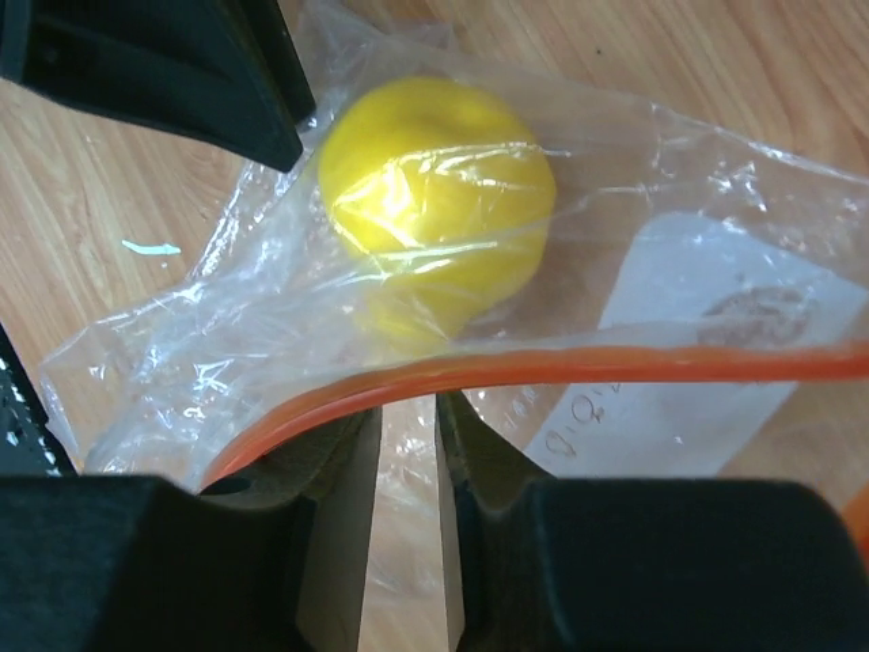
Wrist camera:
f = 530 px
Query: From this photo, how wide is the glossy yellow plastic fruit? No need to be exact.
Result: about 0.06 m
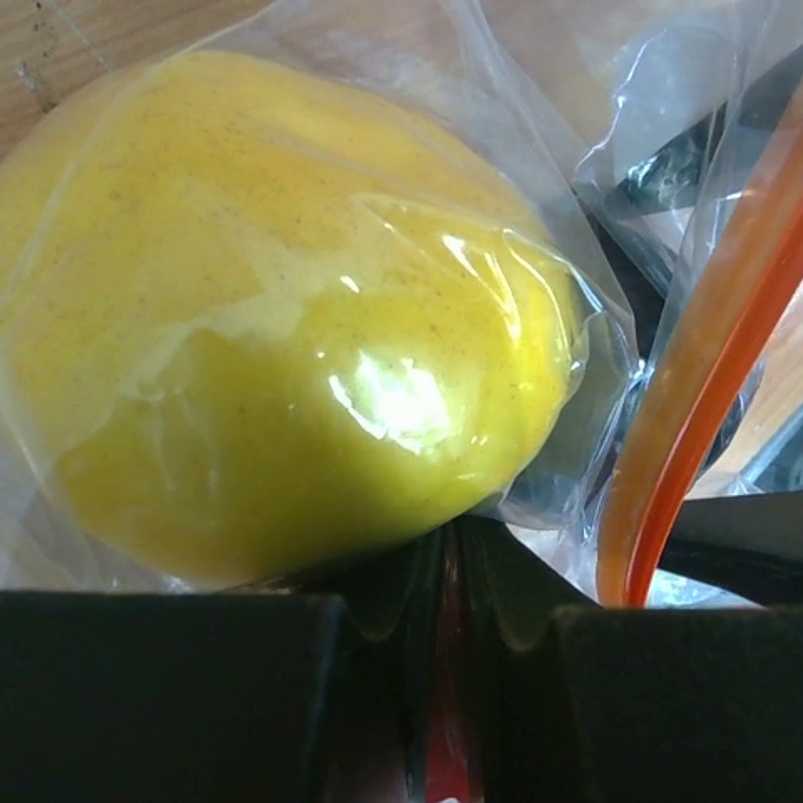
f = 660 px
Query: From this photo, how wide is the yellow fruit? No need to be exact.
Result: about 0.07 m
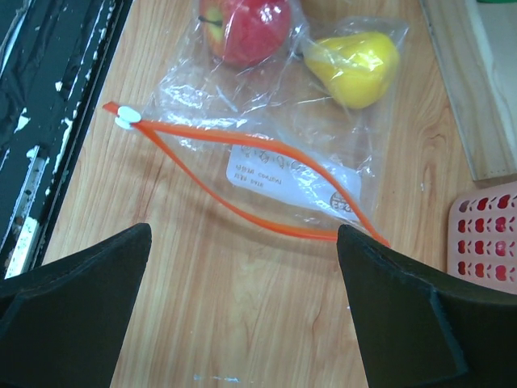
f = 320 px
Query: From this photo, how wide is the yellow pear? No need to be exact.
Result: about 0.07 m
